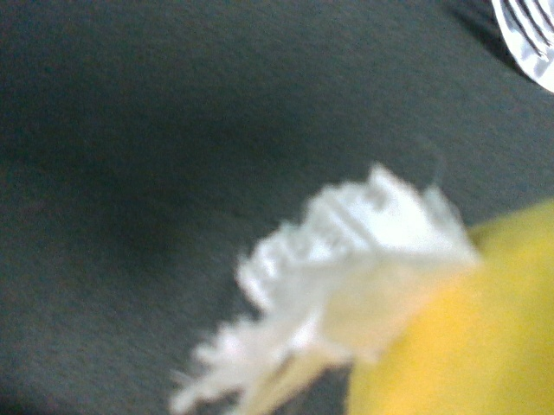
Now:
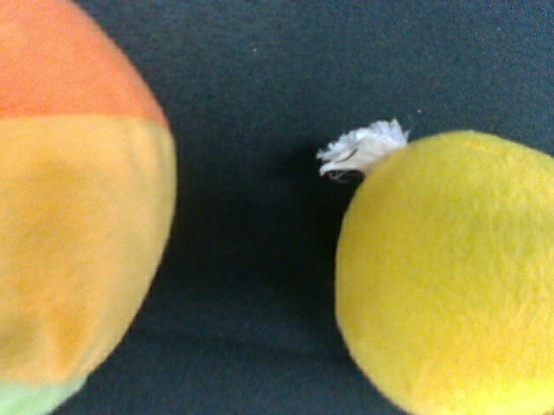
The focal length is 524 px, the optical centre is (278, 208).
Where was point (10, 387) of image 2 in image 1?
out of view
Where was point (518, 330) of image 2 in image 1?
out of view
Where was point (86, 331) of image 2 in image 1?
out of view
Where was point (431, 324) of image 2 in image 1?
out of view
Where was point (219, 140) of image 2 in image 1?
out of view
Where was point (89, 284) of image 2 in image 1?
out of view
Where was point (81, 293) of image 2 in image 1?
out of view
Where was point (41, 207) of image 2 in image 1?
out of view
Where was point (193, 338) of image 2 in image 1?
out of view
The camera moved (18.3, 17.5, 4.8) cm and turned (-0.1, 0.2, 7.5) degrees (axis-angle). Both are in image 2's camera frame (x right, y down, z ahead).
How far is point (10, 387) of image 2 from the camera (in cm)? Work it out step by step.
In image 1: out of view, so can't triangulate
Estimated depth ≈ 9.0 cm
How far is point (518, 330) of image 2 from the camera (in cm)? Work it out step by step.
In image 1: out of view, so can't triangulate
Estimated depth ≈ 9.6 cm
